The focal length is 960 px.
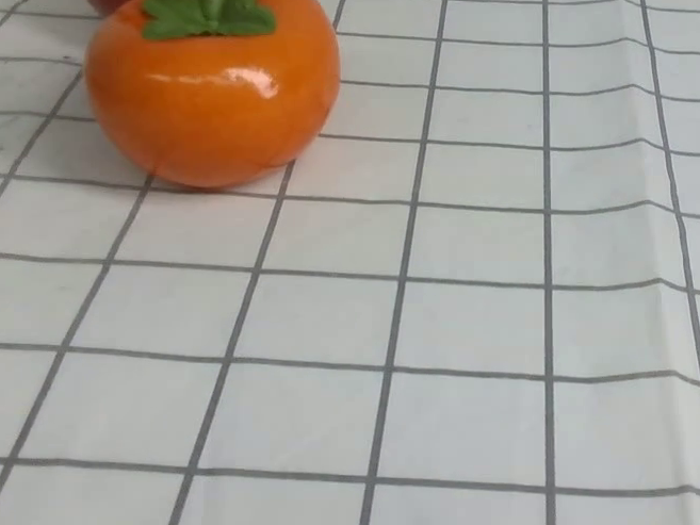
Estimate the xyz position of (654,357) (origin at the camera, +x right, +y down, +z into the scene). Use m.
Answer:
(0.091, 0.028, 0.279)

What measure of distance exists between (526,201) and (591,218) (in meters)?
0.02

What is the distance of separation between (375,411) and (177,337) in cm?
6.7

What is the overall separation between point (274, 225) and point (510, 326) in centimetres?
9.2

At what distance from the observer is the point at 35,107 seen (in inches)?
15.72

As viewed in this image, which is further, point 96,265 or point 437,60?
point 437,60

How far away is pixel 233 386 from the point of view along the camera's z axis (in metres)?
0.28

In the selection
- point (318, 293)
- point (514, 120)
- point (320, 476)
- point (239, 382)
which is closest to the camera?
point (320, 476)

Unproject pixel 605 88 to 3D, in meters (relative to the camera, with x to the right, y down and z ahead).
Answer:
(0.105, -0.072, 0.392)

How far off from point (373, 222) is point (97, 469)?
0.407 ft

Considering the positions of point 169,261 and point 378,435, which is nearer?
point 378,435

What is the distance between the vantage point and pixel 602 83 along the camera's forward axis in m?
0.40

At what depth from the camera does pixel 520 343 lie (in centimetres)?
28.9

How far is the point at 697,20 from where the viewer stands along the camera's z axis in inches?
17.09

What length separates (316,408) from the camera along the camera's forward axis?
275mm

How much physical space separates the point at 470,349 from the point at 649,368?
54 millimetres

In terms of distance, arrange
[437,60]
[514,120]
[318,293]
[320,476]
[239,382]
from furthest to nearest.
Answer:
[437,60]
[514,120]
[318,293]
[239,382]
[320,476]

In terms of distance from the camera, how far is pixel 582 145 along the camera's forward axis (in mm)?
364

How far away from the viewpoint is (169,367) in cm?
29.0

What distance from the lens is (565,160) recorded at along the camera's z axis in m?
0.36

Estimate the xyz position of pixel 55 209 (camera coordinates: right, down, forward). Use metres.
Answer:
(-0.100, -0.018, 0.349)

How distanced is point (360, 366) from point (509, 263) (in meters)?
0.07

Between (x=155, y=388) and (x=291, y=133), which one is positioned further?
(x=291, y=133)
